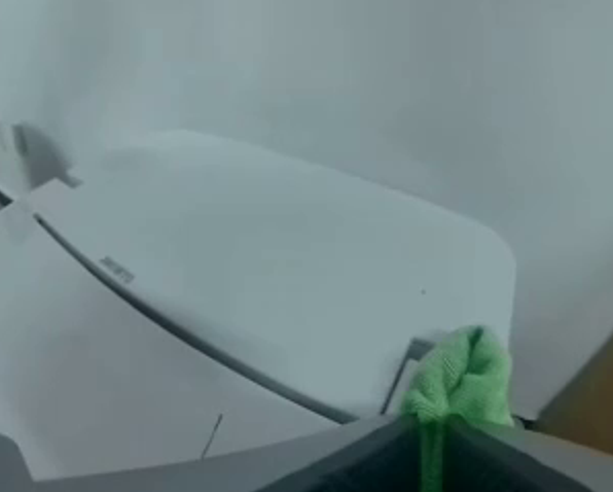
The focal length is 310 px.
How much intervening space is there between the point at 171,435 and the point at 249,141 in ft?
1.288

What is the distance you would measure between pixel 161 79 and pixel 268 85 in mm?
215

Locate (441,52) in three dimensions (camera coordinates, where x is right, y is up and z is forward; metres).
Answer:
(0.118, 0.196, 0.263)

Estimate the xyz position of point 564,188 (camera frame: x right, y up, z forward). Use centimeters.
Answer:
(26.5, 6.7, 25.0)

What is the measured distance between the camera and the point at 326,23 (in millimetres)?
312

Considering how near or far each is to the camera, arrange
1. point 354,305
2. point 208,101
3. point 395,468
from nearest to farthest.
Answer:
point 395,468 → point 354,305 → point 208,101

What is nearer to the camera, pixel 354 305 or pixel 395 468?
pixel 395 468

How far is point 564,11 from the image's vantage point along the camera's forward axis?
0.583 feet

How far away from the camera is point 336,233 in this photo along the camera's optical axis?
214 mm

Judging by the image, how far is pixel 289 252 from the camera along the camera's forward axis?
0.654 ft

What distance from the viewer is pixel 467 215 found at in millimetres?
329

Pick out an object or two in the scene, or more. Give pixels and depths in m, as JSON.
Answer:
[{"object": "lid", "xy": [177, 287], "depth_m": 0.179}]

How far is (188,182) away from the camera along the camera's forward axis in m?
0.272

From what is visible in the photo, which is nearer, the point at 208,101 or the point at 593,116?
the point at 593,116

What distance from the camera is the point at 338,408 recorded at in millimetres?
121

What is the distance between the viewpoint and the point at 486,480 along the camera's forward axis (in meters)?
0.063

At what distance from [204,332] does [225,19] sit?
1.306 ft

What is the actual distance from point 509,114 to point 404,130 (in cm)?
11.5
